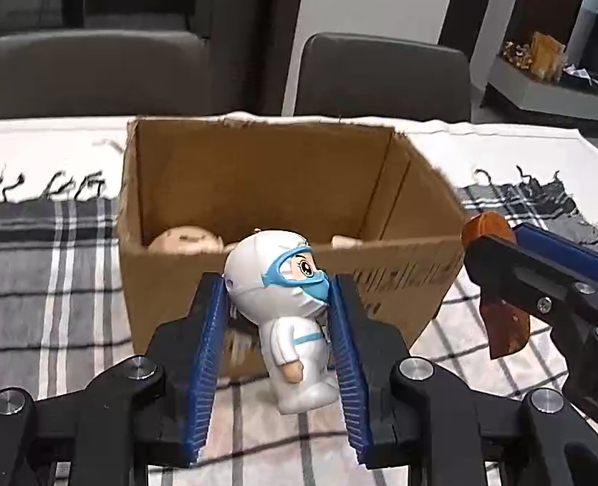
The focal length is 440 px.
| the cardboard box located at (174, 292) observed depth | 0.24 metres |
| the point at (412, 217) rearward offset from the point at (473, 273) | 0.23 metres |
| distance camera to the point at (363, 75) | 0.72 metres |
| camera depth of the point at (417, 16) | 1.43 metres |
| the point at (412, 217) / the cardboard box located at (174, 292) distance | 0.22 metres |
